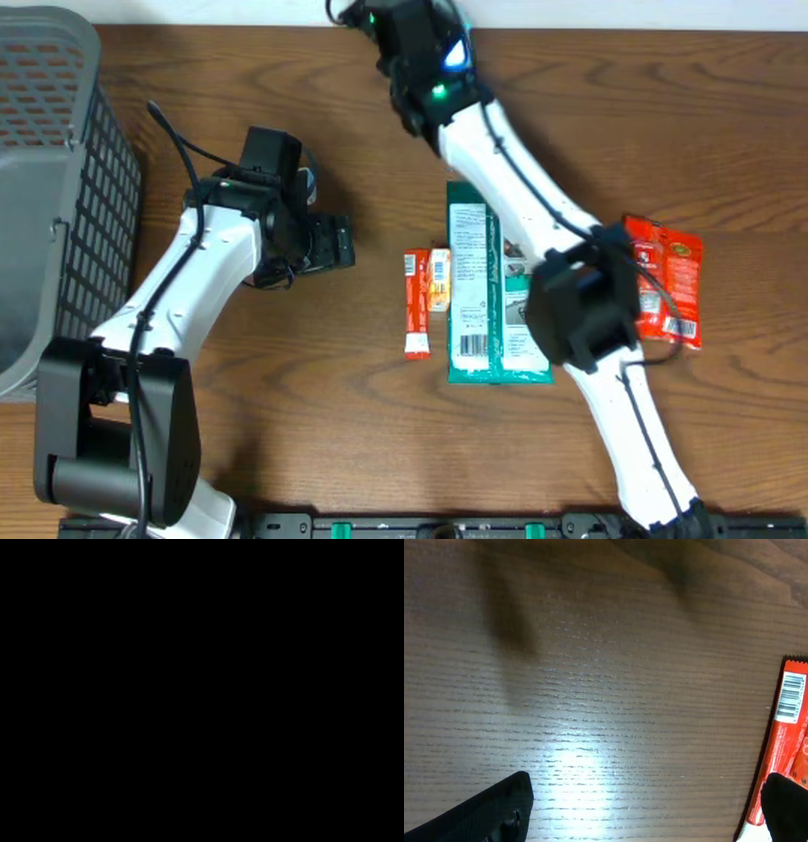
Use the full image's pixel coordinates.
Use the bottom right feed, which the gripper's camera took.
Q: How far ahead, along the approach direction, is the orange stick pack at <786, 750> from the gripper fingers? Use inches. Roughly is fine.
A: 3 inches
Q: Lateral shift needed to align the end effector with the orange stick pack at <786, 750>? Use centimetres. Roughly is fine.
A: right by 10 centimetres
